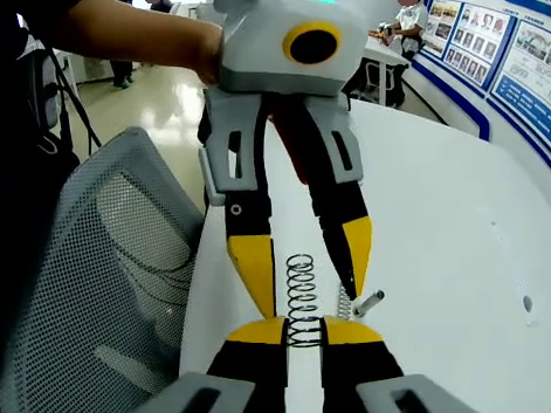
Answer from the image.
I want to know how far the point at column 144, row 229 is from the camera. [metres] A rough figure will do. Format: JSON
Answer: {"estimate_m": 0.26}
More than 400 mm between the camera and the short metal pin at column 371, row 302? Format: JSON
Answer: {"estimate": false}
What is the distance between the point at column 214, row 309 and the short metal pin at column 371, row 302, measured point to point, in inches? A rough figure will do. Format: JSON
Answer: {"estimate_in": 7}
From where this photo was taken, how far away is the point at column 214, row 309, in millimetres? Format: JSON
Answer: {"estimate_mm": 259}
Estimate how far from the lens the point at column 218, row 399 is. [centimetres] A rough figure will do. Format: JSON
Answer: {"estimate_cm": 5}
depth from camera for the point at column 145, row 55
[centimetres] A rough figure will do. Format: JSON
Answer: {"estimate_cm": 18}
